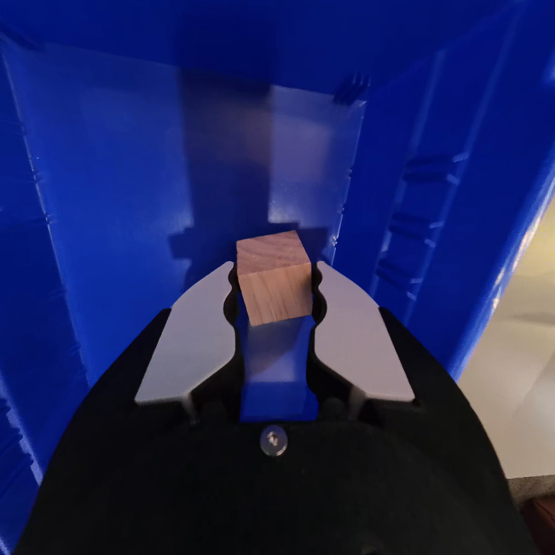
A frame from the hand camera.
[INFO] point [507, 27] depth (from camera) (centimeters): 6.9
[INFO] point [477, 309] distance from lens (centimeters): 7.7
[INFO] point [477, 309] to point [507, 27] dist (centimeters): 8.5
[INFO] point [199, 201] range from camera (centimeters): 14.5
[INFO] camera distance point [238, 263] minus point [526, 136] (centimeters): 5.8
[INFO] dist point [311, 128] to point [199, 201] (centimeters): 7.9
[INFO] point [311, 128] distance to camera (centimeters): 13.7
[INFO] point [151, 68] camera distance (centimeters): 11.8
